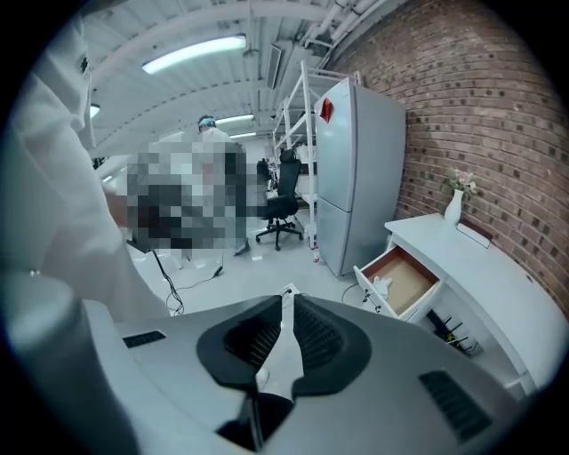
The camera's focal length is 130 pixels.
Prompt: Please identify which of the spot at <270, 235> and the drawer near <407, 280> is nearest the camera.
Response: the drawer near <407, 280>

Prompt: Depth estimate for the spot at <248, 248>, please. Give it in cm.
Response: around 181 cm

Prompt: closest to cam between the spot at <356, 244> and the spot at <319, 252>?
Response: the spot at <356, 244>

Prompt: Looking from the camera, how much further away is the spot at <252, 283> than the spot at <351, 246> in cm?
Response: around 20 cm

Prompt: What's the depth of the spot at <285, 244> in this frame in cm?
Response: around 184 cm

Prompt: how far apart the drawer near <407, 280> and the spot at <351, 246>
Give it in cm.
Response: around 56 cm

